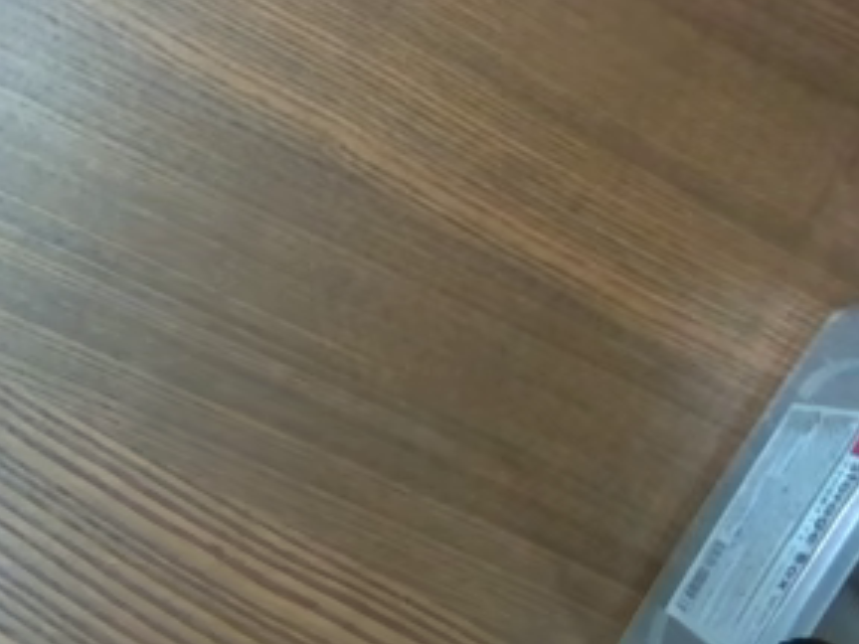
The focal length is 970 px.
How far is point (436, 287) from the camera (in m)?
0.34
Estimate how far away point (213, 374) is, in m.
0.34
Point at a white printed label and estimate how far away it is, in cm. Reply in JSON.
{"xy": [824, 445], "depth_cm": 28.4}
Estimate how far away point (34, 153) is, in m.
0.33
